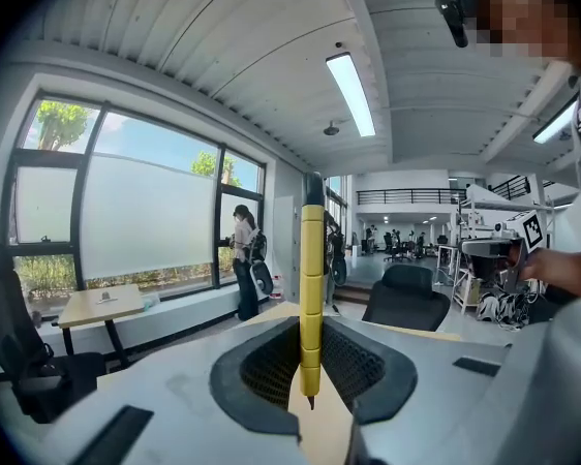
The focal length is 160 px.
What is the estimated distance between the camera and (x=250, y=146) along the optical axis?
2372mm

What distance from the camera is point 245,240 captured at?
6.604 feet

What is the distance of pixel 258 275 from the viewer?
2029mm

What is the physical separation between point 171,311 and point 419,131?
414.6 cm

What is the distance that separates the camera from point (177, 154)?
1763 millimetres

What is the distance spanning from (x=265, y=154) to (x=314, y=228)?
296.3 centimetres

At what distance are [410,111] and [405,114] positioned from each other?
88 mm

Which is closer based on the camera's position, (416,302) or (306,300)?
(306,300)

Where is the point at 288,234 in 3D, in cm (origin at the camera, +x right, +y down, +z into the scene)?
(-2.7, 2.5, 263.1)

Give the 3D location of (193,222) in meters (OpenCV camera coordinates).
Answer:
(-1.331, -0.144, 2.029)

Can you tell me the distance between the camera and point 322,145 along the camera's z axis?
2.734 m

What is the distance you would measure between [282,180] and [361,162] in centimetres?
170.9

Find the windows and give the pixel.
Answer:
(148,205)

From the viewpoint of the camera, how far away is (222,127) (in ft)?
6.288

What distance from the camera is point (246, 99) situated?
5.560ft

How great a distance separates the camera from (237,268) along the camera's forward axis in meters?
2.043

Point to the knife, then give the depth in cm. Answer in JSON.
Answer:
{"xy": [311, 287], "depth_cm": 8.5}

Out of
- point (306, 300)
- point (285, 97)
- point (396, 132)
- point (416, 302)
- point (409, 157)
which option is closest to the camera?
point (306, 300)

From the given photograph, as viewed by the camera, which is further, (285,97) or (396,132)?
(396,132)
